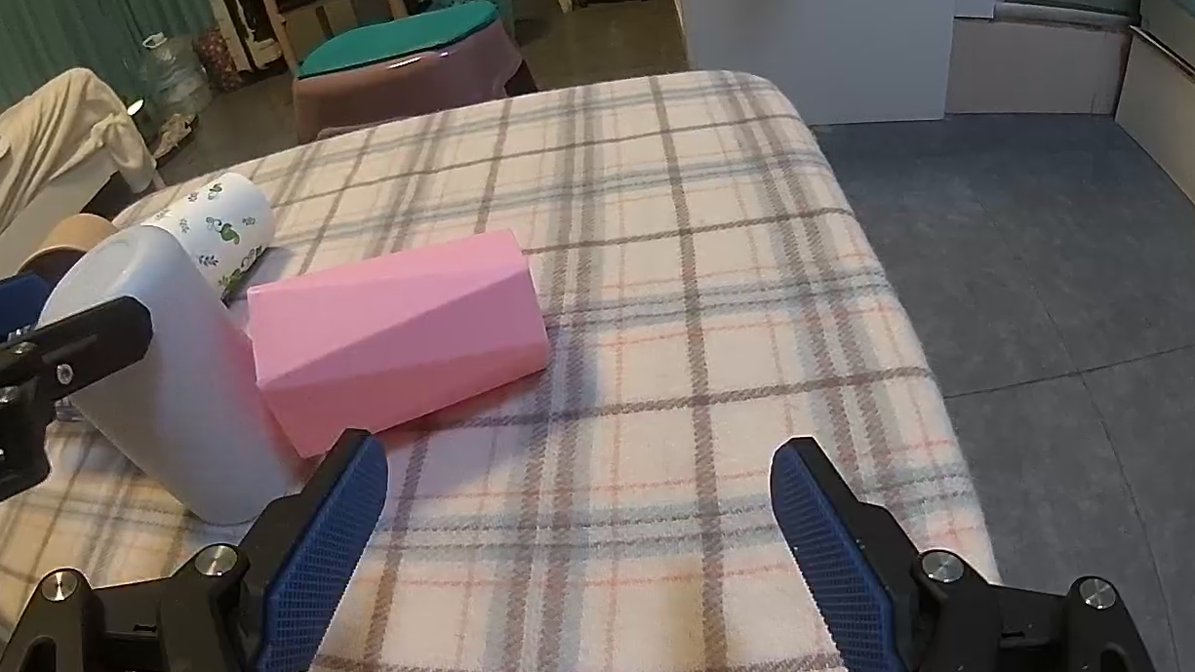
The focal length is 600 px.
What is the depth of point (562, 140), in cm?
35.1
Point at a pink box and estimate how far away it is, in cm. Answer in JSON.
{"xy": [373, 344], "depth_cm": 17.9}
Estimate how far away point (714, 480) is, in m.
0.176
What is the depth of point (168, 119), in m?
2.217
